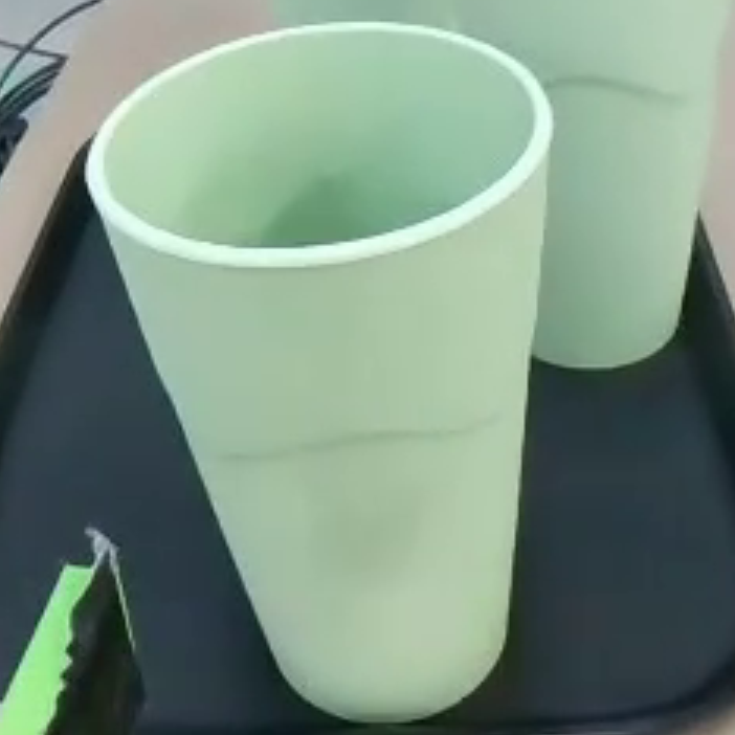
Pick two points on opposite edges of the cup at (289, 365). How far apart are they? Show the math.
Physical size ≈ 7.3 cm
Edge pixels: (151, 354), (527, 385)
Size in pixels = sqrt((527 - 151)^2 + (385 - 354)^2) = 377 px
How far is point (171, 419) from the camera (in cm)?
37.6
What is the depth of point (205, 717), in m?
0.283
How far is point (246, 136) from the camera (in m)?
0.248
